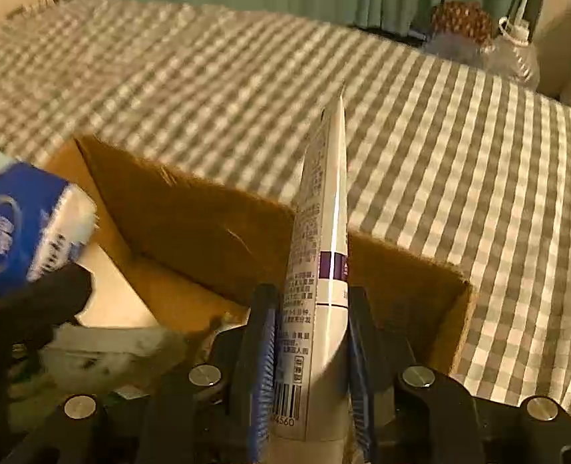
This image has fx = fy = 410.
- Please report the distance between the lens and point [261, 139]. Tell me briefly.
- It's roughly 33.3 cm from the lens.
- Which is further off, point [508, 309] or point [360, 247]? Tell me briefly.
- It would be point [508, 309].
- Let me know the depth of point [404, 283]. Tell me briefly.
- It's roughly 16.0 cm from the lens.
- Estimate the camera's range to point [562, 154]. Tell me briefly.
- Close to 30.3 cm.
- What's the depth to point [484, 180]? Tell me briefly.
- Depth: 29.4 cm.
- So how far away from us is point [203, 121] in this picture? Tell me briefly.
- Somewhere near 35.0 cm.
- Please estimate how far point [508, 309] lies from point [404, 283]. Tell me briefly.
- 12.7 cm
